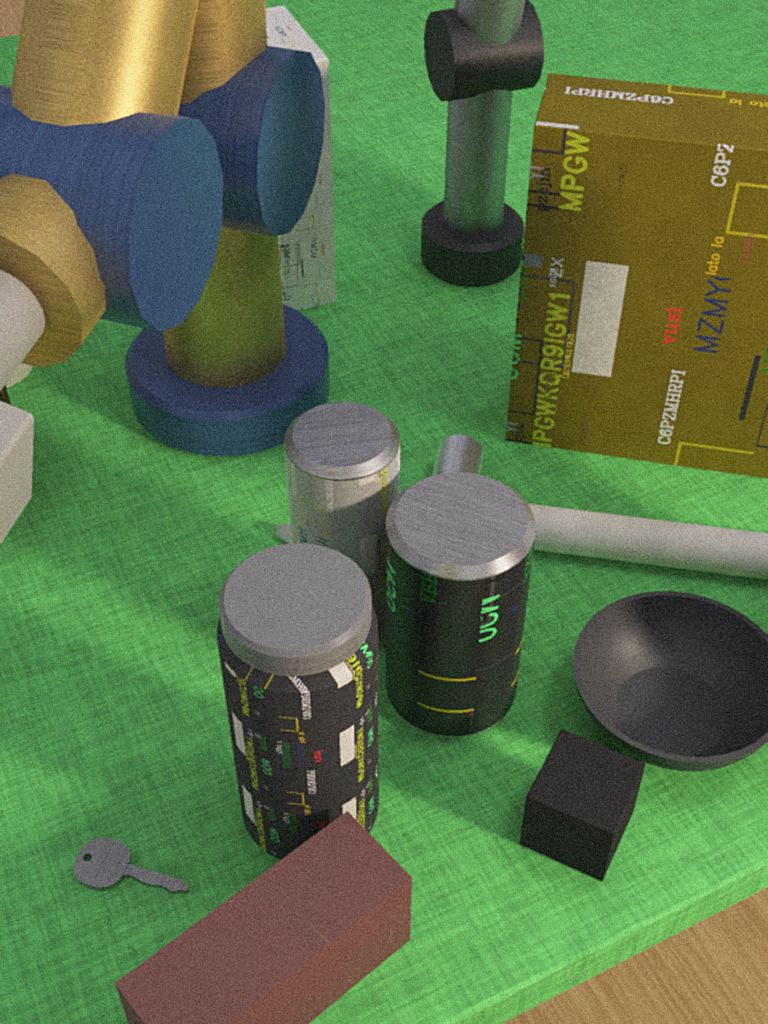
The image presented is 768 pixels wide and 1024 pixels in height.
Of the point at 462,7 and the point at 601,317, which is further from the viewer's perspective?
the point at 462,7

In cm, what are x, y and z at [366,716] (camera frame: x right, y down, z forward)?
(-0.7, 8.2, 50.8)

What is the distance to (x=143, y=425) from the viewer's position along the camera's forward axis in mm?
772

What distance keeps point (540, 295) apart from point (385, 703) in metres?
0.239

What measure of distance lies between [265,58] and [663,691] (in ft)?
1.228

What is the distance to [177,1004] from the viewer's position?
46.7cm

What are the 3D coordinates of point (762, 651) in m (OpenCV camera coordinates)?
(0.186, 0.068, 0.617)

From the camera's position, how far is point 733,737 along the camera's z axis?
60.6 centimetres

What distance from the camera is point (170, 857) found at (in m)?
0.569

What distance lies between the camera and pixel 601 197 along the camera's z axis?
0.643m

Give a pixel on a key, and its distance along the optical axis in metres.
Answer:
(117,868), 0.561 metres

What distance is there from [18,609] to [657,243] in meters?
0.389

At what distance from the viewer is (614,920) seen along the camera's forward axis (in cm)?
54.8

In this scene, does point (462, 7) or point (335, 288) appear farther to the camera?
point (335, 288)

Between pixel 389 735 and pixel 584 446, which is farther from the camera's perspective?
pixel 584 446

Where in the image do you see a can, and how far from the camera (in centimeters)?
(456, 601), 54.1 centimeters

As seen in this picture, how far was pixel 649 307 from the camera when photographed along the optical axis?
2.238 ft

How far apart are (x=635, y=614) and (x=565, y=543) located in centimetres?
6.7

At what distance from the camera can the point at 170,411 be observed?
0.741 meters
